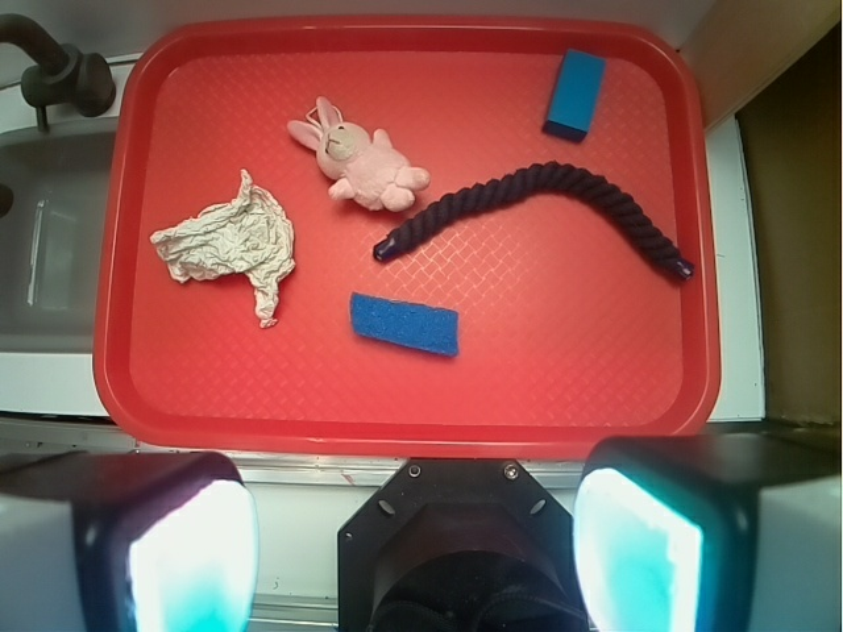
Query: If the arm adds an item to the right end of the row formed by the smooth solid-blue rectangular block at [574, 94] and the rough blue sponge, which one does it go next to, the smooth solid-blue rectangular block at [574, 94] or the rough blue sponge? Format: JSON
Result: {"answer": "the smooth solid-blue rectangular block"}
Query: If I push the smooth solid-blue rectangular block at [574, 94] from its right side, will it move away from the centre or toward the centre of the photo? Format: JSON
Result: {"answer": "toward the centre"}
